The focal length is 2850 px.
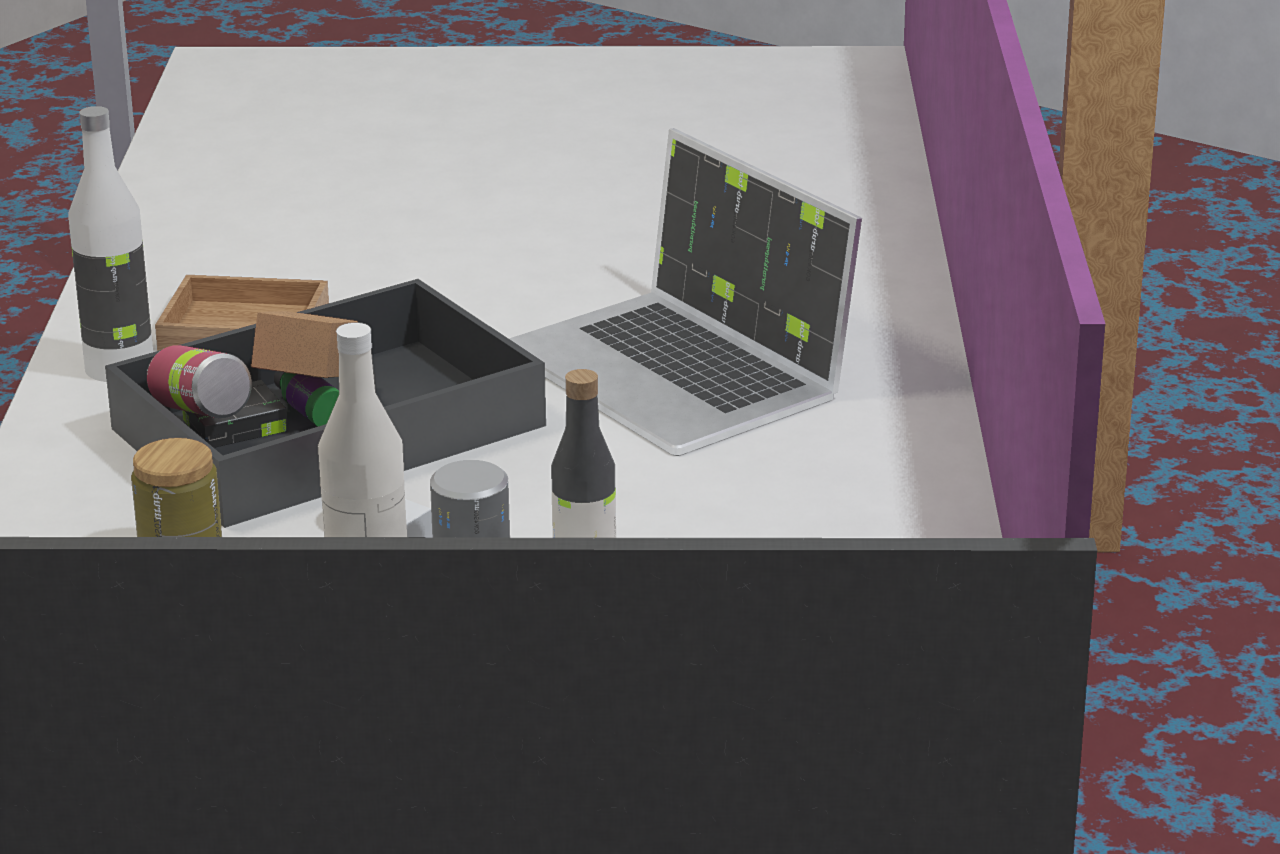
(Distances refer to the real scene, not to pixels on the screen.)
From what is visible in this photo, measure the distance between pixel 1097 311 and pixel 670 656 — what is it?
447mm

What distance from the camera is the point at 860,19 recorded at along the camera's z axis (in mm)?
6089

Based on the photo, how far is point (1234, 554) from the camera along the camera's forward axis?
13.990 ft

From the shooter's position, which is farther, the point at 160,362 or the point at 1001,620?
the point at 160,362

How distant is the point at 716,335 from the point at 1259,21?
8.862ft

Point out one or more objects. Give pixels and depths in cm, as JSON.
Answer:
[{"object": "bottle", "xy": [308, 395], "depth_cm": 299.8}, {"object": "box", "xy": [245, 422], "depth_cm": 297.7}]

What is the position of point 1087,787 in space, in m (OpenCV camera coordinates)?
(0.585, 0.471, 3.729)

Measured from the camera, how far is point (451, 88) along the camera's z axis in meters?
3.911

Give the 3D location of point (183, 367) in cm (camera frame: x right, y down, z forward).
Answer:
(-46.5, -6.1, 290.4)

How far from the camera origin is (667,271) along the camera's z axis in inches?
128.25

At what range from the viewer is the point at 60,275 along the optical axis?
17.016ft

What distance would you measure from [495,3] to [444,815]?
4281 millimetres

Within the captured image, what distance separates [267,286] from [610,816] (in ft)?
3.493

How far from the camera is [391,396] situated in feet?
10.092

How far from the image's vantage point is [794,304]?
3087mm

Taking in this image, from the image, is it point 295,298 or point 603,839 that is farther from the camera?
point 295,298

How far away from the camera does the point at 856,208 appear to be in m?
3.532

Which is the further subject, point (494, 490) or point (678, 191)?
point (678, 191)
